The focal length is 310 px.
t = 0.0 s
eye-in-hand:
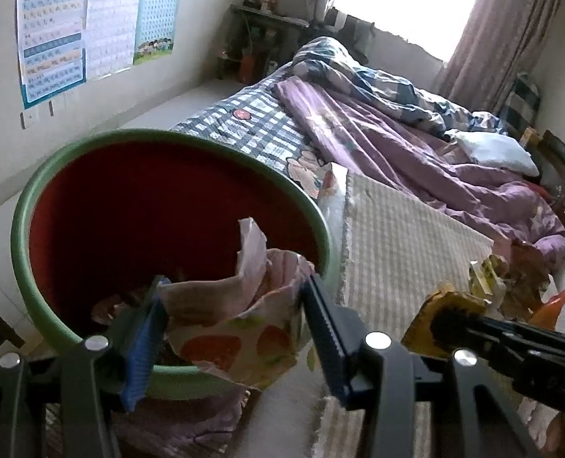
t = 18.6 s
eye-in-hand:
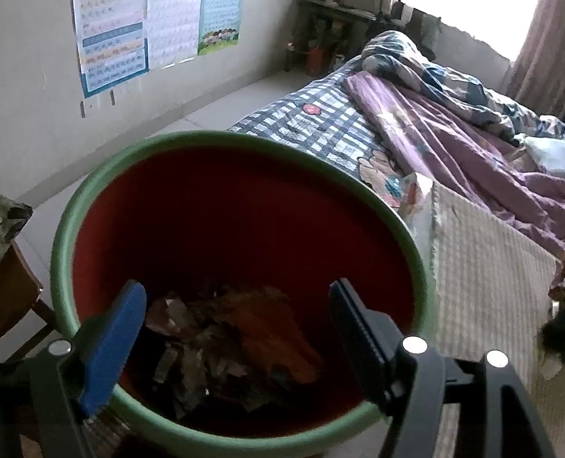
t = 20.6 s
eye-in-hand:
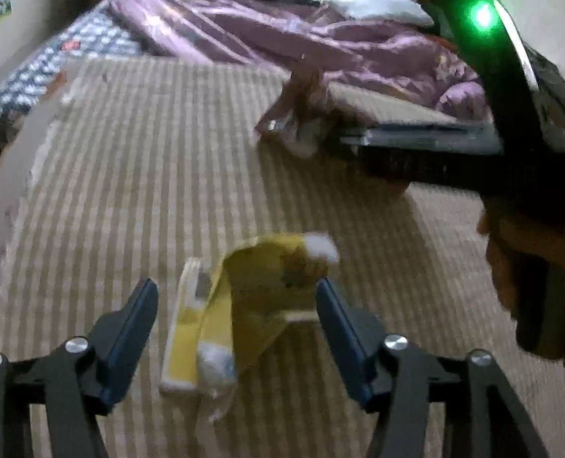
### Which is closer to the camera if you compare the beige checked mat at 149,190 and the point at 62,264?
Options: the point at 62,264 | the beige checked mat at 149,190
the point at 62,264

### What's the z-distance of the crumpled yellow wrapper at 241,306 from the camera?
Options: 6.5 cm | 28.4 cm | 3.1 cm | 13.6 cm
13.6 cm

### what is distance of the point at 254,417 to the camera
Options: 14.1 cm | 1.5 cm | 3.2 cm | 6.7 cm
14.1 cm

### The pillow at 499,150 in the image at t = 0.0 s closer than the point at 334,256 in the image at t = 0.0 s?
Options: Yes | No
No

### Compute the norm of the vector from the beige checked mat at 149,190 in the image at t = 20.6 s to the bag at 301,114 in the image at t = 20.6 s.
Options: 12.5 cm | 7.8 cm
12.5 cm

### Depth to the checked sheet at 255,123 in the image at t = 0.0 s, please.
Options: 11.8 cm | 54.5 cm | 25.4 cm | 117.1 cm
117.1 cm

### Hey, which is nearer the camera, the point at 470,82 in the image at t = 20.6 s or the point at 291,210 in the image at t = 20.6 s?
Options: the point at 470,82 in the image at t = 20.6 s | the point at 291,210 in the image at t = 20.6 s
the point at 291,210 in the image at t = 20.6 s

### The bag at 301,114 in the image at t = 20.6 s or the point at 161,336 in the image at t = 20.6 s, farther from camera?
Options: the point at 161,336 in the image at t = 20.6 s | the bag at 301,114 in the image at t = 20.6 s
the bag at 301,114 in the image at t = 20.6 s

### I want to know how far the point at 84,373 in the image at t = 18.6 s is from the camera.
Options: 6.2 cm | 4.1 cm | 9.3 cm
6.2 cm

